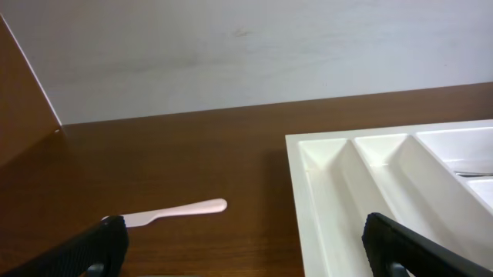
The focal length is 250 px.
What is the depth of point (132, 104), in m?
0.610
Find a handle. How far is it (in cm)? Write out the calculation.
Location: (211, 206)
Edges: (157, 213), (226, 204)
Apparent size = √((226 − 157)² + (213 − 204)²) = 70 px
Physical size ≈ 9.4 cm
Distance = focal length × physical size ÷ apparent size = 250 × 9.4 ÷ 70 = 33.6 cm
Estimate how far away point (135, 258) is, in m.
0.278
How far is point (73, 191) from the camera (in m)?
0.396
